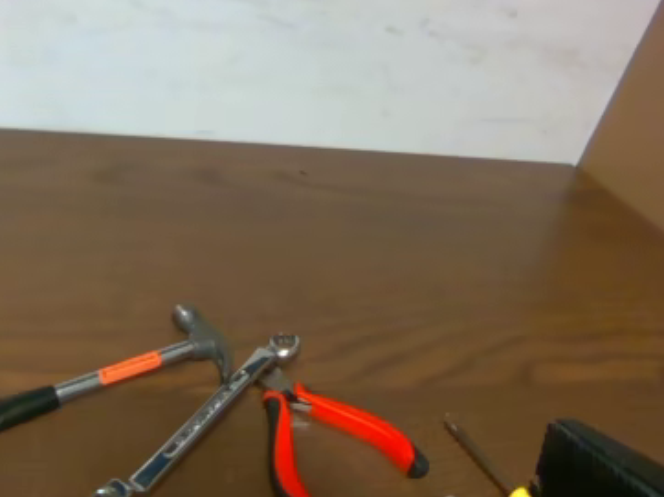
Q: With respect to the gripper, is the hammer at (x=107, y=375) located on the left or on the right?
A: left
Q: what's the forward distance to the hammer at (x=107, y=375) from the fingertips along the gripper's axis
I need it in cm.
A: 19.1 centimetres
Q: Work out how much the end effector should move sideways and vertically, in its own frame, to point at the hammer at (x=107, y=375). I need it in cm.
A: left 7.7 centimetres / down 12.2 centimetres
